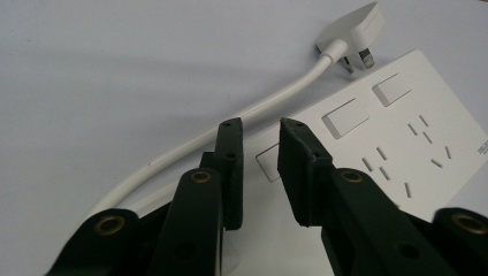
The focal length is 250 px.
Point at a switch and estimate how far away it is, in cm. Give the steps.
Position in the image: (344, 116)
Edges: (339, 107), (353, 128)
Span in the image = sqrt((353 - 339)^2 + (128 - 107)^2) = 25 px
Actual span: about 1.4 cm
Distance = focal length * actual span / span in the image = 250 * 1.4 / 25 = 14.0 cm
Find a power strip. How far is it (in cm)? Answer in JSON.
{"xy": [396, 143], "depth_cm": 13.9}
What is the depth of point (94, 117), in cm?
12.6
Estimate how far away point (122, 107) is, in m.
0.131
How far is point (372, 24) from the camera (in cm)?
15.2
